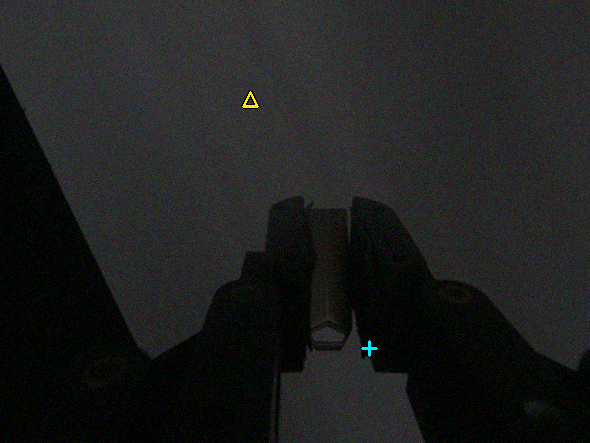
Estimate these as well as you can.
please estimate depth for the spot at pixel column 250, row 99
219 mm.
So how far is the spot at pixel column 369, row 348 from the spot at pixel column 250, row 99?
171 mm.
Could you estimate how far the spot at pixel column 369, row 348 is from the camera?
80 mm.
